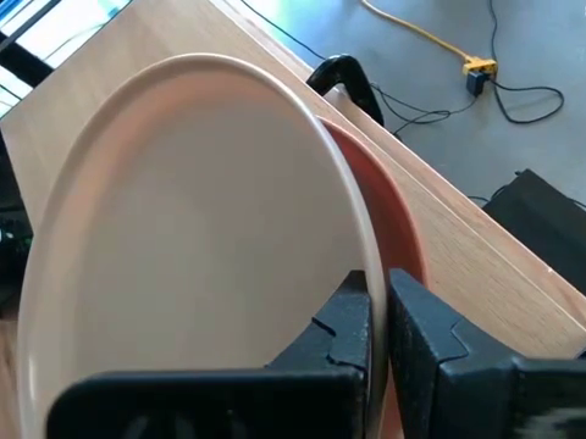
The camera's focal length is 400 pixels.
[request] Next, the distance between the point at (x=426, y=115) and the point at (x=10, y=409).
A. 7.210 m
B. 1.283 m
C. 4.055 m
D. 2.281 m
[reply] B
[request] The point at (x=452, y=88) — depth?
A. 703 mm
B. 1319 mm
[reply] B
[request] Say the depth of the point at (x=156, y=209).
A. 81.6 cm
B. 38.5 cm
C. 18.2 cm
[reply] C
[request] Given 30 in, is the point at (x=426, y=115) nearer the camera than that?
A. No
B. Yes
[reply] A
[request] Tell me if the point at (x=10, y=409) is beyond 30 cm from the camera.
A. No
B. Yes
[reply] B
